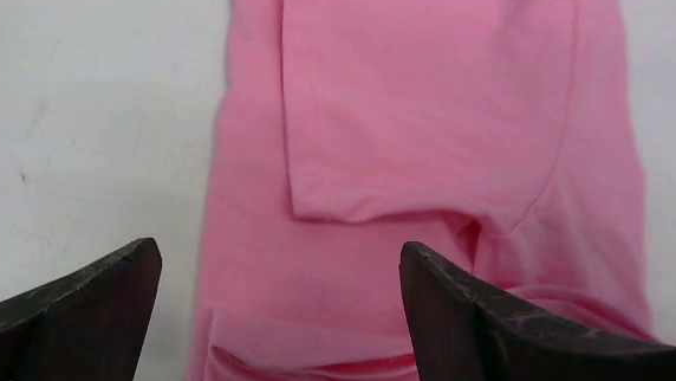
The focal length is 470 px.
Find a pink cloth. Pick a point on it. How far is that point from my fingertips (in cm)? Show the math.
Where the fingertips would meet: pixel (276, 252), depth ≈ 14.9 cm
Pink cloth: pixel (427, 68), depth ≈ 26.5 cm
Forward = object depth − fingertip depth = 26.5 − 14.9 = 11.6 cm
Right of the fingertips ≈ 8.2 cm
Down from the fingertips ≈ -9.2 cm
Distance = √(forward² + right² + down²) = √(11.6² + 8.2² + (-9.2)²) = 16.9 cm
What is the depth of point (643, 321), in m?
0.22
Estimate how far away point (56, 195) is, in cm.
23.7
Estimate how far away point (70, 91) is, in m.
0.26
